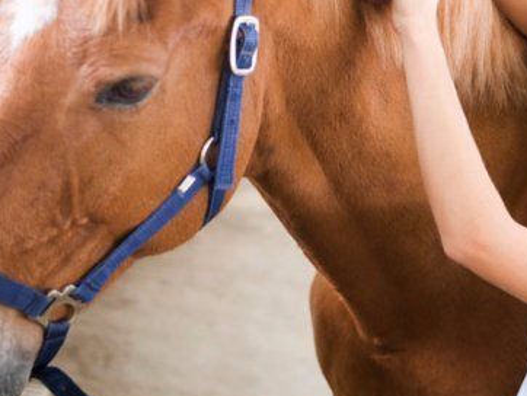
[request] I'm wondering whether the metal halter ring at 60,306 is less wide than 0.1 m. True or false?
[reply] True.
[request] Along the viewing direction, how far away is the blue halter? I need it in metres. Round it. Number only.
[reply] 1.4
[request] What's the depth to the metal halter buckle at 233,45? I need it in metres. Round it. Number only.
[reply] 1.4
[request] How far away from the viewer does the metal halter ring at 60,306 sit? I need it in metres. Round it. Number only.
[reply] 1.4
